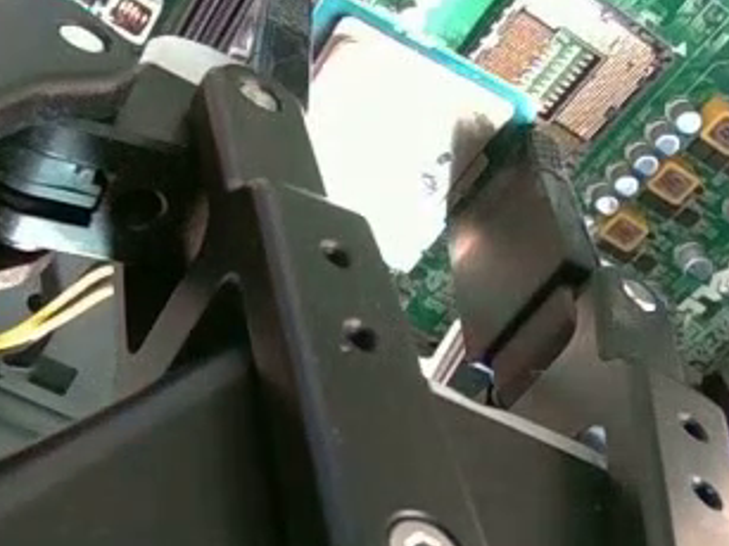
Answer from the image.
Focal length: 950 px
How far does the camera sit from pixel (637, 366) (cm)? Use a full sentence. In camera coordinates, pixel (637, 366) has a depth of 11.4 cm.
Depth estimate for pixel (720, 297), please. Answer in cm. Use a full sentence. Pixel (720, 297) has a depth from the camera of 27.8 cm.
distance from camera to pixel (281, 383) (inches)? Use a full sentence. The estimated depth of pixel (281, 383) from the camera is 3.2 in.
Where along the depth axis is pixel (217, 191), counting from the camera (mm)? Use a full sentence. In this image, the depth of pixel (217, 191) is roughly 104 mm.
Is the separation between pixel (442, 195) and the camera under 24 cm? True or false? True
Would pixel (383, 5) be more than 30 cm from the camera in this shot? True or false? False
